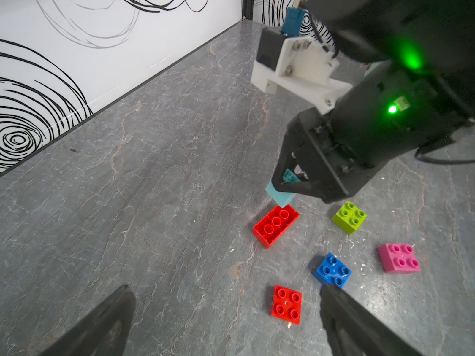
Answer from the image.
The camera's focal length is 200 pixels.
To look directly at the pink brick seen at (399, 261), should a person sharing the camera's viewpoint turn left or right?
Right.
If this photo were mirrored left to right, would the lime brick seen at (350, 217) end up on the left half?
Yes.
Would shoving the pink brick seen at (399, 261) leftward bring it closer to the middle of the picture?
Yes.
